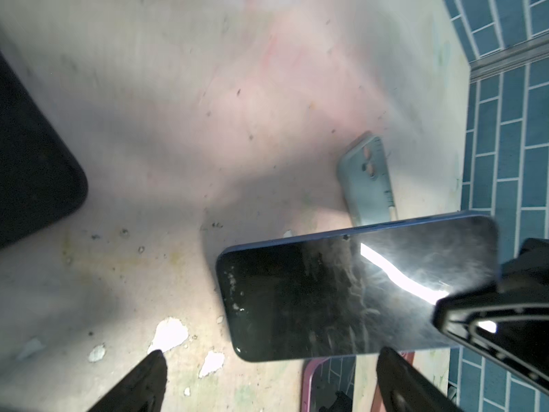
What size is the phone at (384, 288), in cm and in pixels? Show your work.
Physical size ≈ 13.6 cm
Edges: (225, 311), (497, 273)
Size in pixels = √((497 - 225)² + (311 - 273)²) = 275 px
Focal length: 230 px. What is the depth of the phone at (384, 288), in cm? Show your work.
Depth = focal length · physical size / size in pixels = 230 · 13.6 / 275 = 11.4 cm
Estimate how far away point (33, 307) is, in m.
0.09
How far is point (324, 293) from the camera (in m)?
0.12
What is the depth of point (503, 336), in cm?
11.2
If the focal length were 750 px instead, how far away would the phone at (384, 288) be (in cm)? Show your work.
Depth = focal length · physical size / size in pixels = 750 · 13.6 / 275 = 37.1 cm
